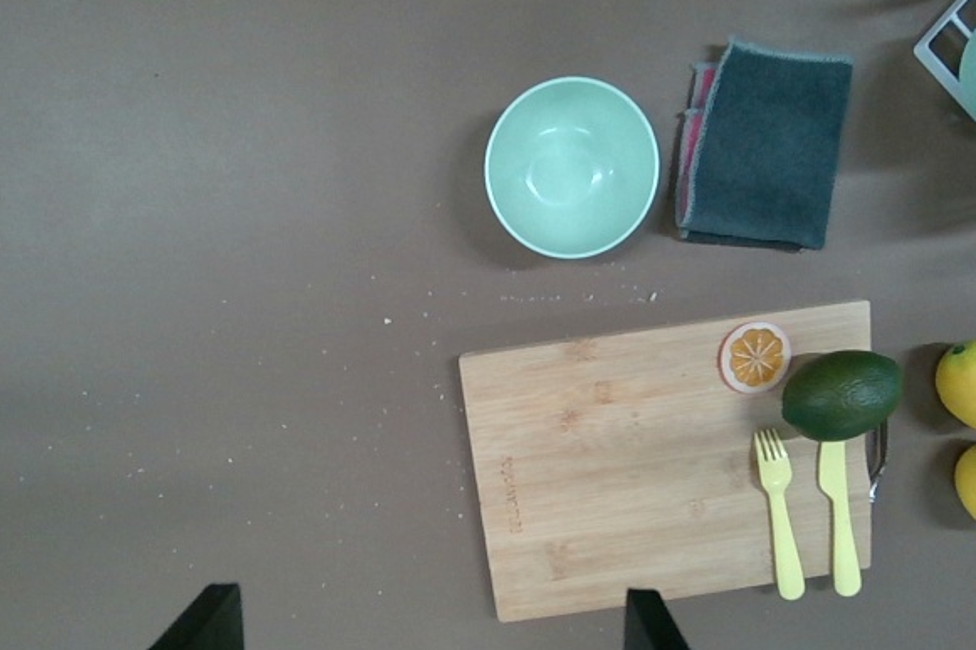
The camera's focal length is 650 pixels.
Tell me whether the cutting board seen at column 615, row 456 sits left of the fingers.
No.
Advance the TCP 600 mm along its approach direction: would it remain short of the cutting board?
No.
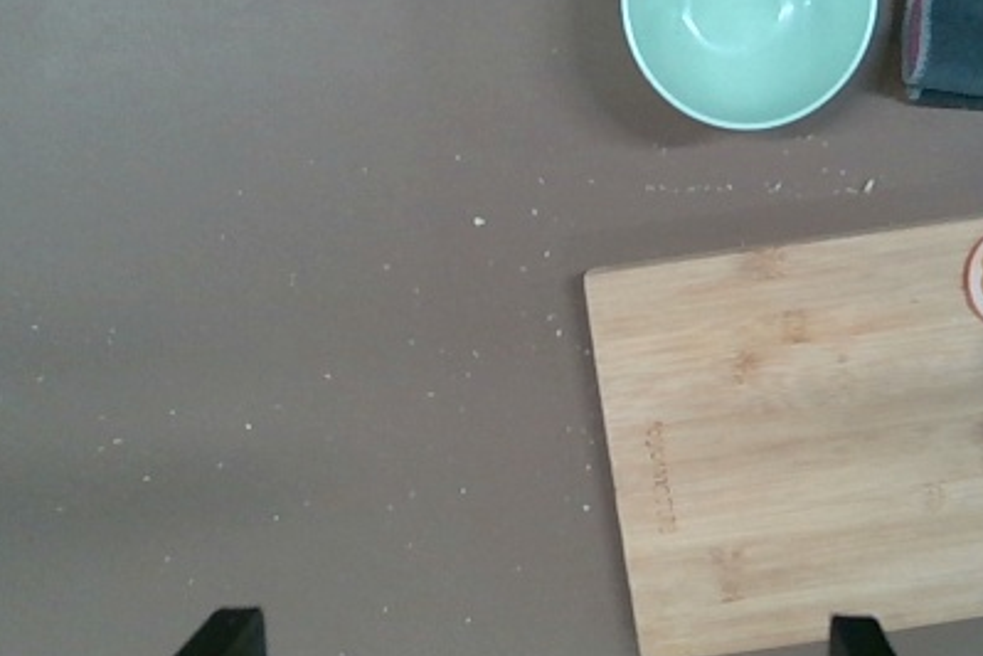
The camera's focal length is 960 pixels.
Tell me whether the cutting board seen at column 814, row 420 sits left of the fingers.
No.
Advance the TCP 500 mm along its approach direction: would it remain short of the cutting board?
No.
